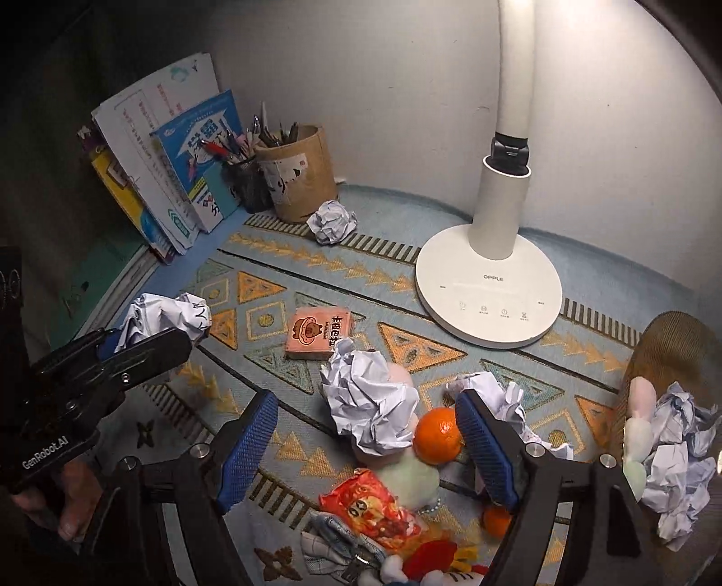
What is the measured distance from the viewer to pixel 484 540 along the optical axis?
0.136 meters

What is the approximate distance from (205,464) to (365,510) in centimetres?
11.6

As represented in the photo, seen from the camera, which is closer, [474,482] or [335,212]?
[474,482]

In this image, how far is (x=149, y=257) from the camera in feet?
1.172

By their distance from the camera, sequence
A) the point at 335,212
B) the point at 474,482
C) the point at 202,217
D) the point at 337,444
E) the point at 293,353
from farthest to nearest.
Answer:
the point at 202,217
the point at 335,212
the point at 293,353
the point at 337,444
the point at 474,482

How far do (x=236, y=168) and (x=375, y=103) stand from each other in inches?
9.28

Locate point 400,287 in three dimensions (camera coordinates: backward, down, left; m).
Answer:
(-0.272, -0.032, -0.035)

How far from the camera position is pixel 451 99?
0.205 metres

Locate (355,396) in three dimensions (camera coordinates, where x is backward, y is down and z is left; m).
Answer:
(-0.161, 0.046, 0.006)

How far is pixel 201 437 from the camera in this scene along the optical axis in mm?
210

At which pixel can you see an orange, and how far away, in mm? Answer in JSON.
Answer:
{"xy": [438, 435], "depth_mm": 150}

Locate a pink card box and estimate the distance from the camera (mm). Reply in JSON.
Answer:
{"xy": [318, 334], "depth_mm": 233}

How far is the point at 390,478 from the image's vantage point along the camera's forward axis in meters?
0.153

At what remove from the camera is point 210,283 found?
32.6 cm

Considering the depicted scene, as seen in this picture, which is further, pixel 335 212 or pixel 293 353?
pixel 335 212

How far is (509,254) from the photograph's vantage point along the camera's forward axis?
9.60 inches

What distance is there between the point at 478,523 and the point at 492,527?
15 millimetres

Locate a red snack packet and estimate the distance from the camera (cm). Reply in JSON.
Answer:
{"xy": [366, 505], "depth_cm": 14.2}

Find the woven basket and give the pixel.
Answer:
(668, 343)

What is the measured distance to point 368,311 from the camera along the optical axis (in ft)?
0.858

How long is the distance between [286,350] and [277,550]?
16.9 centimetres
